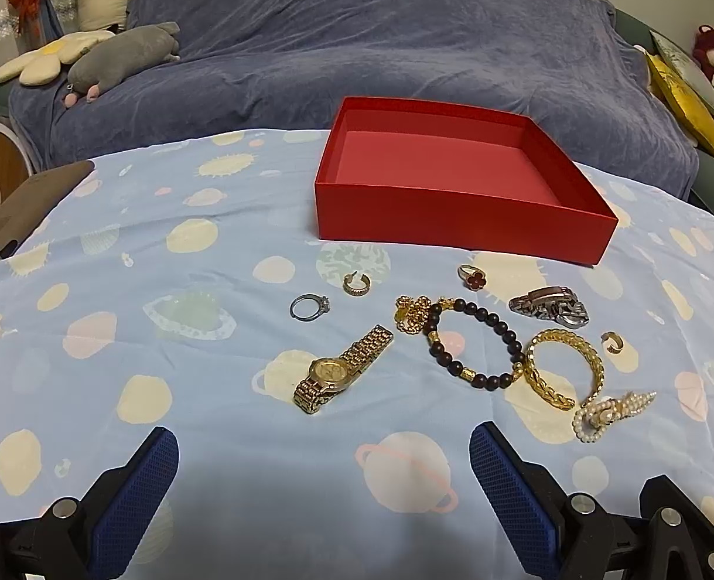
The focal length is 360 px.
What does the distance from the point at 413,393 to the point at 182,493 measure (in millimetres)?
128

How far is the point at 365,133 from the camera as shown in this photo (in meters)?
0.433

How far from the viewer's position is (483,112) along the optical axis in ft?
1.321

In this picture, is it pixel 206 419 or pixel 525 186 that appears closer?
pixel 206 419

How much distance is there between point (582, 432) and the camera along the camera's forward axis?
0.546 ft

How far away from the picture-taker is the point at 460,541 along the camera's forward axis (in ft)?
0.424

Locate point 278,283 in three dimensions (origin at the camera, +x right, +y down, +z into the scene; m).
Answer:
(-0.052, -0.005, 0.240)

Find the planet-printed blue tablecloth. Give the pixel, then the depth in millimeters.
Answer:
[91, 381], 176 millimeters

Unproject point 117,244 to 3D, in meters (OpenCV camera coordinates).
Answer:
(-0.211, -0.046, 0.272)

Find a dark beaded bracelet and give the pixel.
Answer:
(477, 340)

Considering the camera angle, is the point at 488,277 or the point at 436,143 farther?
the point at 436,143

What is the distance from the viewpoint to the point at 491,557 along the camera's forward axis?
0.402 feet

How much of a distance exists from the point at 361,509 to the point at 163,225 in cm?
27.8

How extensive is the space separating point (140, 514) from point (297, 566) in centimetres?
8.5

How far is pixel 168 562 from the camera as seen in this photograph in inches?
4.42

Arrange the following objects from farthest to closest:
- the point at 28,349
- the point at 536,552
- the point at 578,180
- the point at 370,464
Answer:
the point at 578,180 > the point at 28,349 > the point at 370,464 > the point at 536,552

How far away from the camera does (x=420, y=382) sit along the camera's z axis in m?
0.190

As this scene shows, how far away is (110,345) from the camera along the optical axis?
19.6 centimetres

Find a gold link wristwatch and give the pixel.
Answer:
[342,369]

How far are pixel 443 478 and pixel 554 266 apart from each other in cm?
19.8
